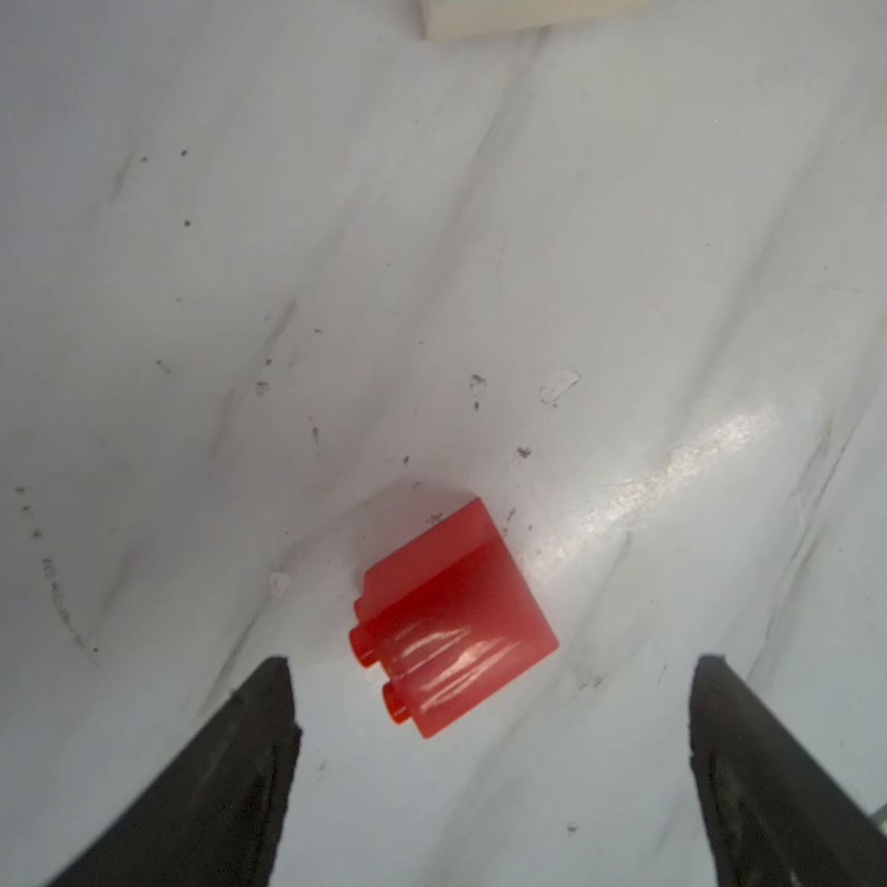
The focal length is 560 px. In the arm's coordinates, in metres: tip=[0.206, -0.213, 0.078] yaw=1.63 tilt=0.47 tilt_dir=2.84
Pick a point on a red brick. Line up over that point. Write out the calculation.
Red brick: pixel (450, 621)
Spot straight below the gripper: (467, 600)
Error right in the picture ≈ -0.004 m
Error up in the picture ≈ -0.005 m
Picture right, in the arm's axes = (cos(yaw), sin(yaw)) = (cos(1.63), sin(1.63)) = (-0.059, 0.998)
Picture up, in the arm's axes = (-sin(yaw), cos(yaw)) = (-0.998, -0.059)
Move = error right * picture right + error up * picture up = -0.004 * (-0.059, 0.998) + (-0.005) * (-0.998, -0.059) = (0.005, -0.004) m
Goal = tip + move = (0.206, -0.213) + (0.005, -0.004) = (0.211, -0.217) m
Length of the move = sqrt(0.005^2 + (-0.004)^2) = 0.006 m
Lined up before the move (within 0.02 m)? 0.006 < 0.02, so yes
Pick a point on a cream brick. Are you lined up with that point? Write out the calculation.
Cream brick: pixel (533, 15)
Spot straight below the gripper: (467, 600)
Error right in the picture ≈ 0.020 m
Error up in the picture ≈ 0.138 m
Picture right, in the arm's axes = (cos(yaw), sin(yaw)) = (cos(1.63), sin(1.63)) = (-0.059, 0.998)
Picture up, in the arm's axes = (-sin(yaw), cos(yaw)) = (-0.998, -0.059)
Move = error right * picture right + error up * picture up = 0.020 * (-0.059, 0.998) + 0.138 * (-0.998, -0.059) = (-0.139, 0.012) m
Goal = tip + move = (0.206, -0.213) + (-0.139, 0.012) = (0.067, -0.201) m
Length of the move = sqrt((-0.139)^2 + 0.012^2) = 0.140 m
Lined up (within 0.02 m)? 0.140 >= 0.02, so no
